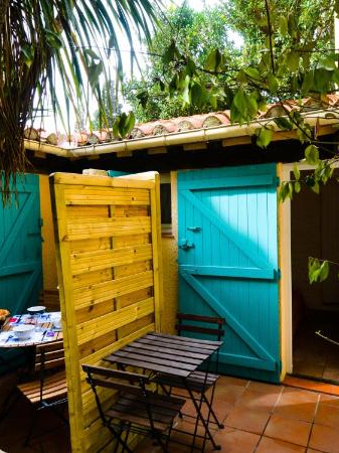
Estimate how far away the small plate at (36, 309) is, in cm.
367.7
